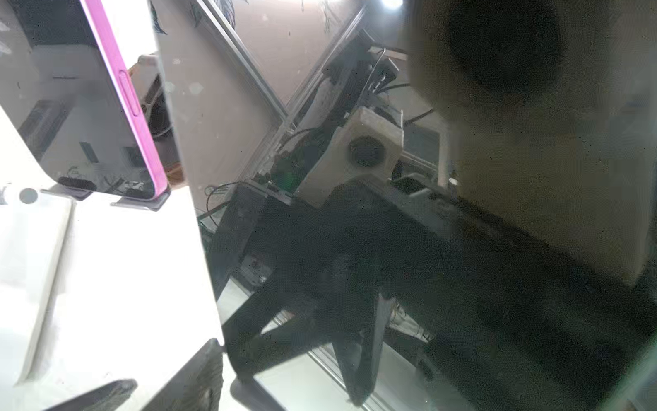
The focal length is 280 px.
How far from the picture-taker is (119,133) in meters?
0.12

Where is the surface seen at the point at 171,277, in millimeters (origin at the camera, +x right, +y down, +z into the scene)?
(-93, 39, 166)

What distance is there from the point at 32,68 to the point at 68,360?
152mm

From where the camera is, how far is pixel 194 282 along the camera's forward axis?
16.3 cm

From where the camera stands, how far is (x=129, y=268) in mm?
171

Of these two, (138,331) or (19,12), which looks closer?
(19,12)

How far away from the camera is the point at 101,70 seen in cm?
10.5

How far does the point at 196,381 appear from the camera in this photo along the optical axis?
0.08 meters

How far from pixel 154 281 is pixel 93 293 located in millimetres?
41

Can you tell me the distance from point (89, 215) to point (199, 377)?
16.1 centimetres

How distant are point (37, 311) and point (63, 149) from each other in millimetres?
102

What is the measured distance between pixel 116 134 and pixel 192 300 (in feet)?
0.30

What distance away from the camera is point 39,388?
16.7 cm

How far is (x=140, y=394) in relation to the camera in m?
0.16

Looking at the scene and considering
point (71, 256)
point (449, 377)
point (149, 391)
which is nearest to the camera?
point (449, 377)

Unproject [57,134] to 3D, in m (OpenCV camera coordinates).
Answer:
(-0.127, -0.031, 0.129)

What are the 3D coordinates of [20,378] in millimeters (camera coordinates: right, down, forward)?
(-179, 94, 166)

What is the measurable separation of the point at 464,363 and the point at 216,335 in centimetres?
14.0

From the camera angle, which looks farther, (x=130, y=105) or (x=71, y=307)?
(x=71, y=307)

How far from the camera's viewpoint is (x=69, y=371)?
6.55 inches

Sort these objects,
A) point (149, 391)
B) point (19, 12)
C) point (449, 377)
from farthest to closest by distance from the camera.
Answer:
point (149, 391) > point (19, 12) > point (449, 377)

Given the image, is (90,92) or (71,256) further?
(71,256)

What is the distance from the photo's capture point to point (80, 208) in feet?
0.60
